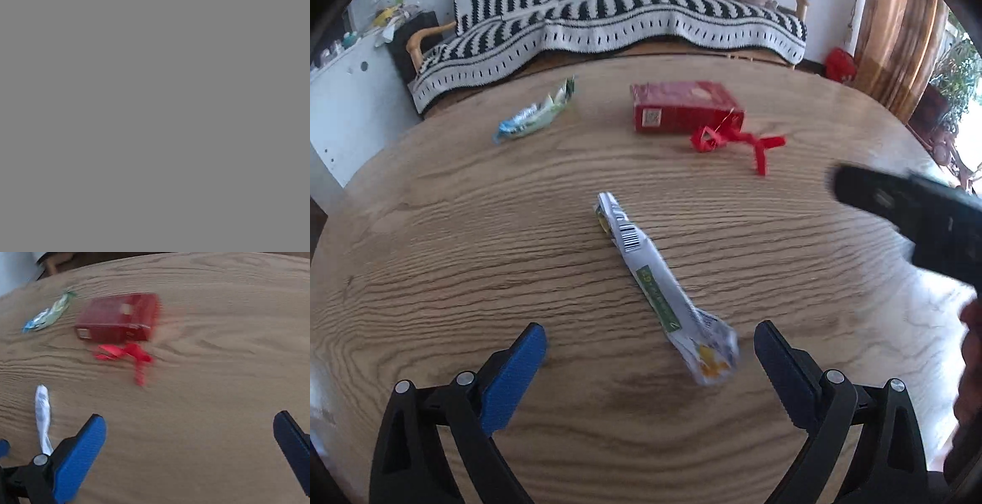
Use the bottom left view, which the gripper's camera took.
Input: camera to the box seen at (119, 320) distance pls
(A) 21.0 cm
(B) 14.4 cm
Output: A
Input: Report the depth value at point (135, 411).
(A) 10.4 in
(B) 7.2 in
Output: B
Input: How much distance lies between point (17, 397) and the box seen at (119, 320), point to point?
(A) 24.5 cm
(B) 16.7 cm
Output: B
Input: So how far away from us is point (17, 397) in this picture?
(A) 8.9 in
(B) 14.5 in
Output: A
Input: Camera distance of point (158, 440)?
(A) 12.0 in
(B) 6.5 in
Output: B
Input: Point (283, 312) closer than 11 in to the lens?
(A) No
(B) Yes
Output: B
